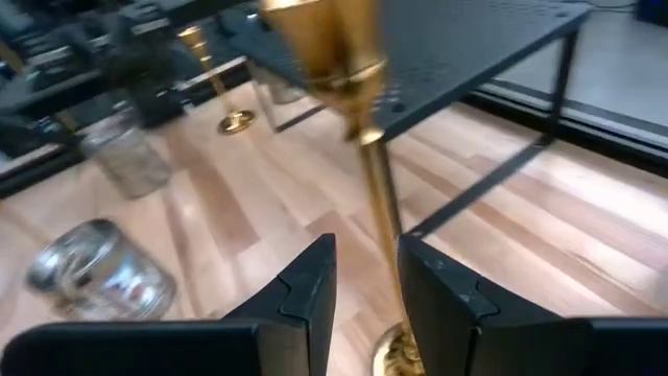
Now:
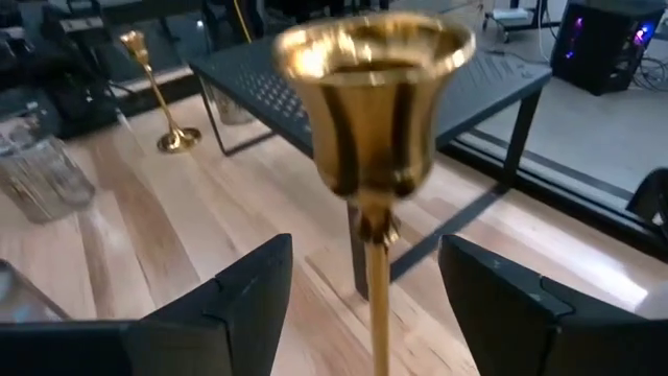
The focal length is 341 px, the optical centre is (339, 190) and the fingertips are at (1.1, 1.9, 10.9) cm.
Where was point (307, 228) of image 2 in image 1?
[351, 189]
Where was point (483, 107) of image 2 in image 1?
[506, 56]
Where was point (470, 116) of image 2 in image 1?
[490, 66]
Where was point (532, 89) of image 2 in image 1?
[566, 30]
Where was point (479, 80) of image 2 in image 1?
[507, 27]
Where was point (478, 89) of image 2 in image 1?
[505, 37]
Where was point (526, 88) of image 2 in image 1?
[557, 30]
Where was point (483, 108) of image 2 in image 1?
[505, 57]
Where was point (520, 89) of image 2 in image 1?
[549, 31]
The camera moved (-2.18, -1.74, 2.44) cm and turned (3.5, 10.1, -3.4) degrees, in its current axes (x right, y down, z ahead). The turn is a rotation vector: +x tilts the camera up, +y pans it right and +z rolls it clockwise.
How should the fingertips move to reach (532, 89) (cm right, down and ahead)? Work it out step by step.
Match in image 1: (566, 30)
Lens distortion: small
Corrected for the turn = (566, 30) rotated by (-3.5, -10.1, 3.4) degrees = (491, 78)
Shift in x = 491 - 532 = -41 px
Pixels from centre = 491 - 339 = 152 px
Depth = (focal length * move right - pixels from centre * move ahead) / shift = (341 * (-2.18) - 152 * 2.44) / (-41) = (-743.38 - 370.88) / (-41) = -1114.26 / (-41) = 27.2 cm
Right of the camera ~ 15.6 cm
Down from the camera ~ -8.1 cm
Offset = (right, down, depth) - fingertips = (15.6, -8.1, 27.2) - (1.1, 1.9, 10.9) = (14.5, -10.0, 16.3) cm
Between the fingers? no
